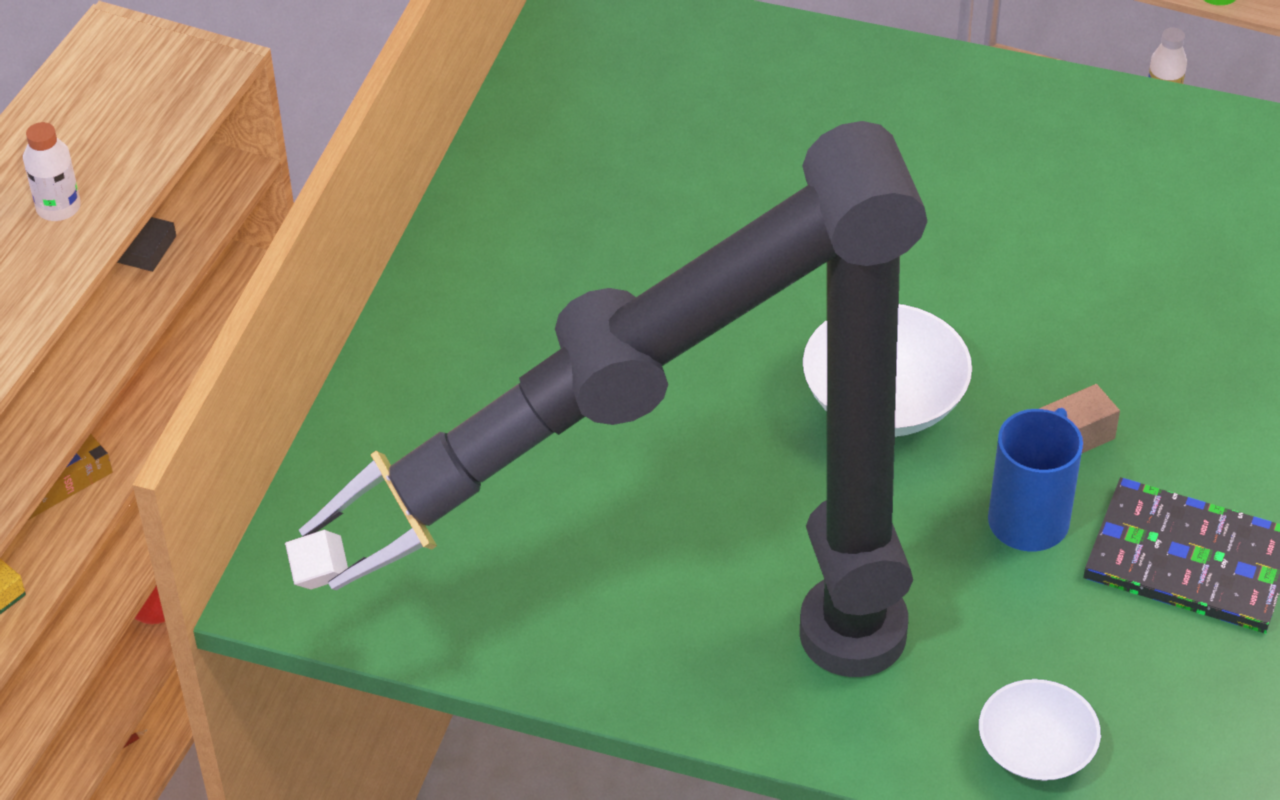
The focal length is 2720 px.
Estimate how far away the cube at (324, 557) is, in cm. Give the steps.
Actual size ~ 4.5 cm
Endpoints: (290, 565), (344, 553)
Size in the image = sqrt((344 - 290)**2 + (565 - 553)**2) = 55 px
Depth = focal length * actual size / size in the image = 2720 * 4.5 / 55 = 222.5 cm
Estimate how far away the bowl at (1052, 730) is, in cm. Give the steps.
Actual size ~ 10.3 cm
Endpoints: (980, 730), (1099, 730)
Size in the image = 1099 - 980 = 119 px
Depth = focal length * actual size / size in the image = 2720 * 10.3 / 119 = 235.4 cm
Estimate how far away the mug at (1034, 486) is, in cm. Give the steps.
Actual size ~ 13.4 cm
Endpoints: (1026, 550), (1044, 409)
Size in the image = sqrt((1044 - 1026)**2 + (550 - 409)**2) = 142 px
Depth = focal length * actual size / size in the image = 2720 * 13.4 / 142 = 256.7 cm
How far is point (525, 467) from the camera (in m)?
2.608
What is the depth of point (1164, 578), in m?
2.490
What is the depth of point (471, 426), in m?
2.168
